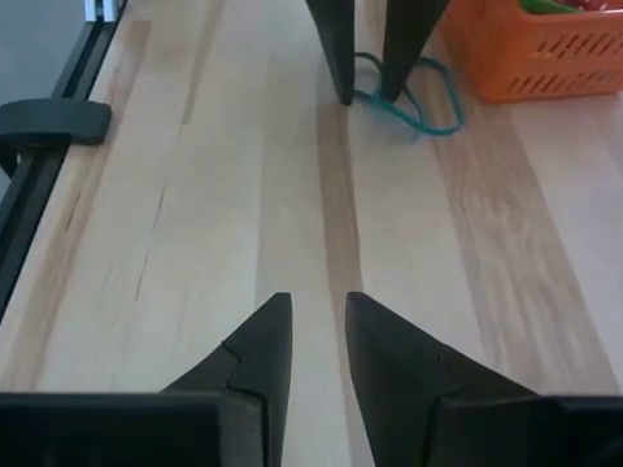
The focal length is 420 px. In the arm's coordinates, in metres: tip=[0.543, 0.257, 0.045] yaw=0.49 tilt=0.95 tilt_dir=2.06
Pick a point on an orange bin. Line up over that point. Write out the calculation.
Orange bin: at (530, 56)
Spot straight below the gripper: (307, 368)
Gap right in the picture ≈ 0.109 m
Gap up in the picture ≈ 0.140 m
Picture right, in the arm's axes = (cos(yaw), sin(yaw)) = (cos(0.49), sin(0.49)) = (0.882, 0.471)
Picture up, in the arm's axes = (-sin(yaw), cos(yaw)) = (-0.471, 0.882)
Move = gap right × picture right + gap up × picture up = 0.109 × (0.882, 0.471) + 0.140 × (-0.471, 0.882) = (0.030, 0.175) m
Goal = tip + move = (0.543, 0.257) + (0.030, 0.175) = (0.573, 0.432) m
Distance to move = √(0.030² + 0.175²) = 0.178 m
Already lined up (within 0.02 m)? 0.178 ≥ 0.02, so no
